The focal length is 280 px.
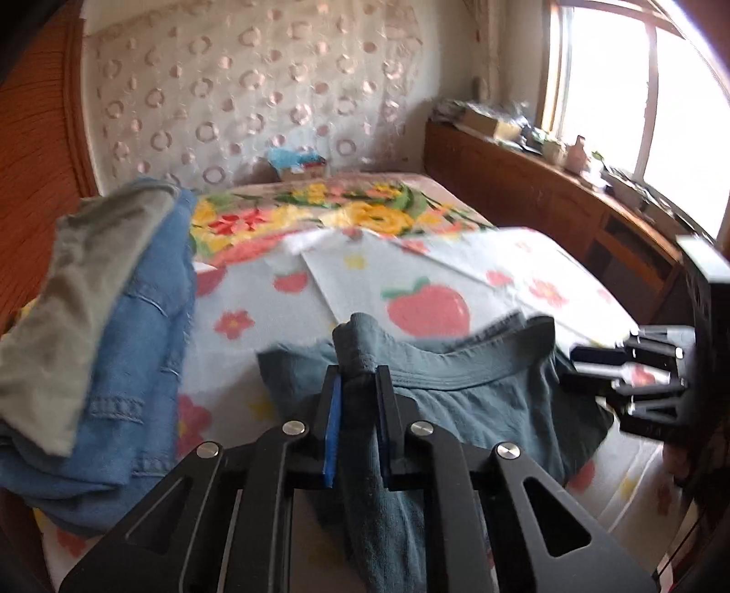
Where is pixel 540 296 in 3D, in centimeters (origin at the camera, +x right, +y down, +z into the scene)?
(19.9, -1.2, 26.1)

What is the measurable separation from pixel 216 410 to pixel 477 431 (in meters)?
0.17

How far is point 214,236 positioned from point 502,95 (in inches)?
76.69

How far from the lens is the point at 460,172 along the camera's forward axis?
1.60m

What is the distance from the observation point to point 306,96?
137.2cm

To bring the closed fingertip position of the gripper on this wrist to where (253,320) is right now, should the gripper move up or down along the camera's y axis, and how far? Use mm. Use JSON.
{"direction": "up", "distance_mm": 24}

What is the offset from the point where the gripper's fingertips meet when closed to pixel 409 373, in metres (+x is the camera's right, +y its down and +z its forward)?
(0.032, 0.006, 0.039)

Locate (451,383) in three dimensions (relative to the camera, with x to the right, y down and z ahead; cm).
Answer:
(6.1, 4.9, 17.1)

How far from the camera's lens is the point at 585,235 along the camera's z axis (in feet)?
3.06

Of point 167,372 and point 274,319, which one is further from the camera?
point 274,319

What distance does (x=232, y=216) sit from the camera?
34.35 inches

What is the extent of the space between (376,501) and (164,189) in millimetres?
261

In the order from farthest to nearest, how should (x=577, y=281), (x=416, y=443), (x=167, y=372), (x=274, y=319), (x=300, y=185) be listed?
(x=300, y=185), (x=577, y=281), (x=274, y=319), (x=167, y=372), (x=416, y=443)

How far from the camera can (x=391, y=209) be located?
38.03 inches

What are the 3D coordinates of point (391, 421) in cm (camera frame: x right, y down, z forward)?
(1.0, 3.5, 8.2)

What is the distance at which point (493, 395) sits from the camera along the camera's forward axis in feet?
0.55

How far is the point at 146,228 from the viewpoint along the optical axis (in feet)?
0.48

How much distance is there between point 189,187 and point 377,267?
180.7cm

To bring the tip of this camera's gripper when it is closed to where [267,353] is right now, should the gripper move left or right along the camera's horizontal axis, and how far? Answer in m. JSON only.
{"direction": "left", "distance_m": 0.054}

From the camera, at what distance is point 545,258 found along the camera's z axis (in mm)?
320

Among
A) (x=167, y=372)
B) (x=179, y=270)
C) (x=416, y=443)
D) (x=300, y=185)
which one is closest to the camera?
(x=416, y=443)

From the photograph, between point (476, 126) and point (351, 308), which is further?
point (476, 126)

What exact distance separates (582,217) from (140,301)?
1438mm

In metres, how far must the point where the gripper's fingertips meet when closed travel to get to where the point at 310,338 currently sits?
0.09

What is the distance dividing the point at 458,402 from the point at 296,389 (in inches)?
3.92

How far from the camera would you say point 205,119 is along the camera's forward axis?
1241 mm

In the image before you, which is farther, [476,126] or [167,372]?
[476,126]
